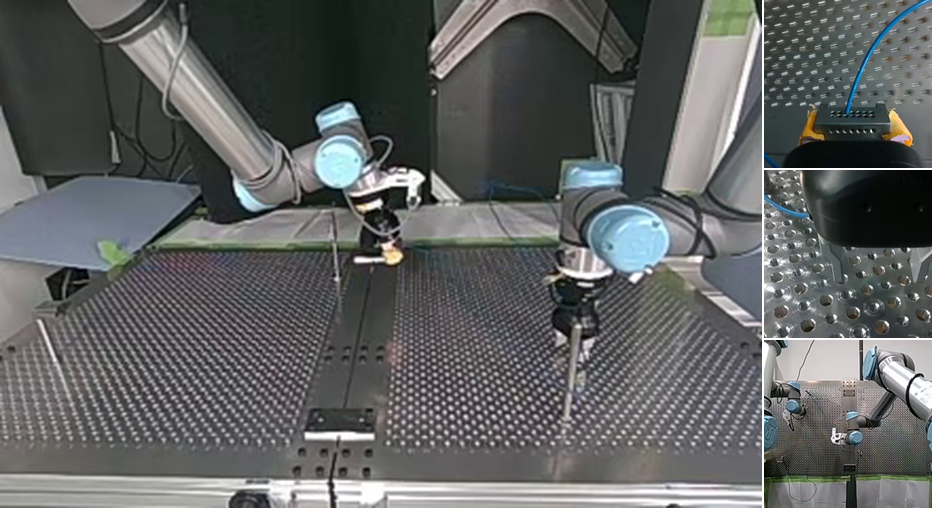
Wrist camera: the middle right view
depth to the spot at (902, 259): 17.7 centimetres
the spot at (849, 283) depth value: 16.1 centimetres
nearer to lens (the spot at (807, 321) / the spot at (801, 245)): the spot at (807, 321)
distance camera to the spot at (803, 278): 16.5 centimetres
